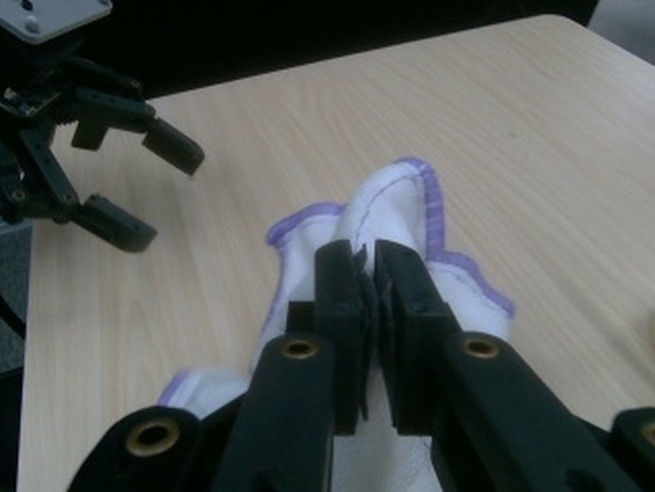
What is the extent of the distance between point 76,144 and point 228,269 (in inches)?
5.03

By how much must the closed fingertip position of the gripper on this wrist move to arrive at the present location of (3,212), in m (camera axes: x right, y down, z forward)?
(-0.170, -0.023, 0.106)

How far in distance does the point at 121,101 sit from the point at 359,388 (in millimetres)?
269

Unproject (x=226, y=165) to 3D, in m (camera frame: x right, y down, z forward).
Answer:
(-0.083, -0.067, 0.365)

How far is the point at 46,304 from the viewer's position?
282 millimetres

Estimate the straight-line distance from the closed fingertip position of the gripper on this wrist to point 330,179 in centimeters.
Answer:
24.7

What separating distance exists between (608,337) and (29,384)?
33.4cm

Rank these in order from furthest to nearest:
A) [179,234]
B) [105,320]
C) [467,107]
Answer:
[467,107] → [179,234] → [105,320]

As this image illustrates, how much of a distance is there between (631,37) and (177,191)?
217.1 cm

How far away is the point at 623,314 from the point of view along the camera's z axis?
271 millimetres

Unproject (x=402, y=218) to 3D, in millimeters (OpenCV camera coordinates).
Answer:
(26, -10, 155)

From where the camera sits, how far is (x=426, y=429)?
78 mm

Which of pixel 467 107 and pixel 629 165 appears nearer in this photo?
pixel 629 165

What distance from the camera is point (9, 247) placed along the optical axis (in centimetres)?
116.1

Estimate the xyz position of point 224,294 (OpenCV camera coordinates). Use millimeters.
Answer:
(-66, 31, 284)

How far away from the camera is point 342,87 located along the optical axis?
438 mm

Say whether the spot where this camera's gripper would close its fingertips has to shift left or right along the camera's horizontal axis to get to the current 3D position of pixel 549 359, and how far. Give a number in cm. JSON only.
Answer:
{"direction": "right", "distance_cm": 11.8}

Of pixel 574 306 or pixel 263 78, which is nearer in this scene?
pixel 574 306

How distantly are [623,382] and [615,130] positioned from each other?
0.800ft

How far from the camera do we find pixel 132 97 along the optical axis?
29.0 centimetres

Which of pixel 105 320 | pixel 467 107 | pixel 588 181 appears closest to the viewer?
pixel 105 320

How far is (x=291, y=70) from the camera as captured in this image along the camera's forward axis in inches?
18.08

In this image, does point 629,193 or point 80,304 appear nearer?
point 80,304

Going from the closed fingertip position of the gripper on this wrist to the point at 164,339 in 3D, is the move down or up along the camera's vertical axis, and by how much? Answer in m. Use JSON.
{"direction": "down", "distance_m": 0.049}

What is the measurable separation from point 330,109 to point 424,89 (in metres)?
0.098

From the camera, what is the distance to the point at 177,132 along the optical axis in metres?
0.302

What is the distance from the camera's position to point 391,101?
0.421 m
